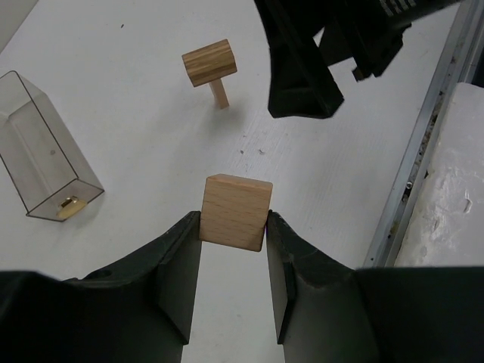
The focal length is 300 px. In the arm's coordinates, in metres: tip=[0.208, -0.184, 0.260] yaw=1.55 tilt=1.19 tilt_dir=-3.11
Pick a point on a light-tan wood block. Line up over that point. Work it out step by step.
Light-tan wood block: pixel (236, 202)
Going straight down, the gripper lands at: (232, 217)
Error right in the image ≈ 0.005 m
Error up in the image ≈ 0.003 m
Image right, in the arm's axes = (cos(yaw), sin(yaw)) = (cos(1.55), sin(1.55)) = (0.021, 1.000)
Image up, in the arm's axes = (-sin(yaw), cos(yaw)) = (-1.000, 0.021)
Move = error right × image right + error up × image up = 0.005 × (0.021, 1.000) + 0.003 × (-1.000, 0.021) = (-0.003, 0.005) m
New position = tip + move = (0.208, -0.184) + (-0.003, 0.005) = (0.205, -0.179) m
Distance to move = √((-0.003)² + 0.005²) = 0.006 m
Already lined up (within 0.02 m)? 0.006 < 0.02, so yes
